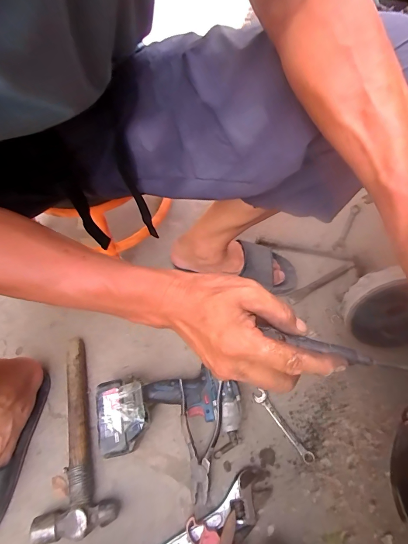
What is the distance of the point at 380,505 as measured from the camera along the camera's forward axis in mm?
509

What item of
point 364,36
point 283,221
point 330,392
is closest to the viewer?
point 364,36

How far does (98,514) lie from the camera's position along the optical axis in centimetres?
47.9

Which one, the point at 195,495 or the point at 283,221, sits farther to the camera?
the point at 283,221

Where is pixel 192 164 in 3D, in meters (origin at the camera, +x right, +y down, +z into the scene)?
(-0.016, -0.152, 0.443)

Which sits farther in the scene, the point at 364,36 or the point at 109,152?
the point at 109,152

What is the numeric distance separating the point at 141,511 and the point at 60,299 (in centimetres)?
43.4

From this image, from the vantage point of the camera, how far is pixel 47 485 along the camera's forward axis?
0.52m

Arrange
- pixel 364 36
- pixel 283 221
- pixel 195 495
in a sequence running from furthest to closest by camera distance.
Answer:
pixel 283 221 → pixel 195 495 → pixel 364 36

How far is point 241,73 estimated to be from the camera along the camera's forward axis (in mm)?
372

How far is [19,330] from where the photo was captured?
2.104 ft

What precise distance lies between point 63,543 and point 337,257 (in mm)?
745

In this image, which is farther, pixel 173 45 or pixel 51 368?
pixel 51 368

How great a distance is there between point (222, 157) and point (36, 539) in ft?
2.01

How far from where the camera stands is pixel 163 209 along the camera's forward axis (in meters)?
0.69

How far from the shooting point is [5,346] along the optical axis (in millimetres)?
637

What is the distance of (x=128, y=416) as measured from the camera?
1.669 ft

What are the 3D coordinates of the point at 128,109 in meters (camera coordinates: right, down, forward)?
(-0.103, -0.220, 0.425)

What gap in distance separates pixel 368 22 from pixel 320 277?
1.667 feet

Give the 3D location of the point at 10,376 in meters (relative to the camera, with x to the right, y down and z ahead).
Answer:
(-0.305, 0.165, 0.495)

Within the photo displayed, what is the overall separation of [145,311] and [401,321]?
0.53 m

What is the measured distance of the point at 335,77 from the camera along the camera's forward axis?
0.909ft

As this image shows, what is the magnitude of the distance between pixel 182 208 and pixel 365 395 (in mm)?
569
